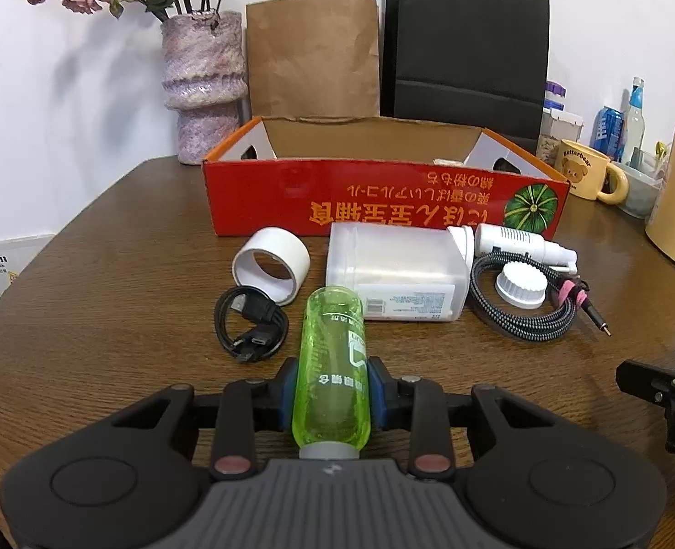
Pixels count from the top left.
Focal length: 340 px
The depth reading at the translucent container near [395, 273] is 7in.
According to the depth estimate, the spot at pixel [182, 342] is 8in from the camera.
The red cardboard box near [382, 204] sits 11in from the camera.
